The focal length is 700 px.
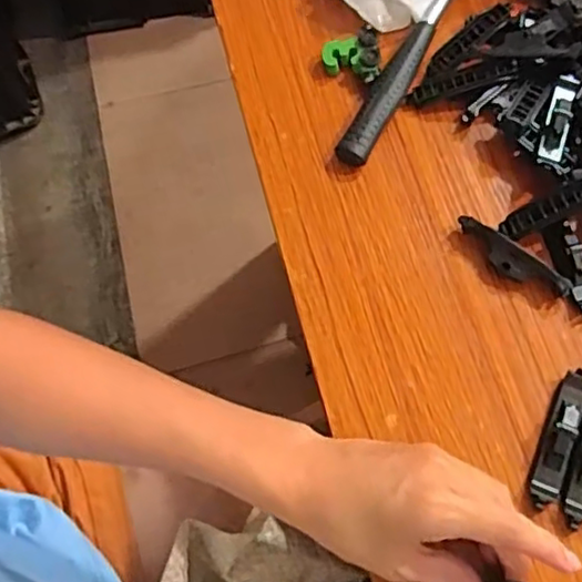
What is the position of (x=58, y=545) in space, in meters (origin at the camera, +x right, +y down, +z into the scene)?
(-0.149, 0.167, 0.519)

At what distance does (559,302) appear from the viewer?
0.422 m

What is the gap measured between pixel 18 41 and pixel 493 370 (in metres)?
1.279

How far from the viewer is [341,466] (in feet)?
1.161

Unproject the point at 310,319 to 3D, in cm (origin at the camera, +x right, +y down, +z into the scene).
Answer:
(1.5, 1.6, 43.9)

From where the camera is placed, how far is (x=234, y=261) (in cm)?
116.1

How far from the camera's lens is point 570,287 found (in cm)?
40.8

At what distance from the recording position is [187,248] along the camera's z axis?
1.175 m

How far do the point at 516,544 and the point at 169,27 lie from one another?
49.78 inches

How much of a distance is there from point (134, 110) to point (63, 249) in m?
0.275

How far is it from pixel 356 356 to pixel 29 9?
1.188 metres

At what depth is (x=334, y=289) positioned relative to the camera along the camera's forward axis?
444 millimetres

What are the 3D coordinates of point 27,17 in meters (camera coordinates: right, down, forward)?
(-0.473, -0.511, 1.355)

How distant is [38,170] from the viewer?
1284 millimetres

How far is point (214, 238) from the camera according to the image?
1175mm

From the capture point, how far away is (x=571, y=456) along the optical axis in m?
0.376
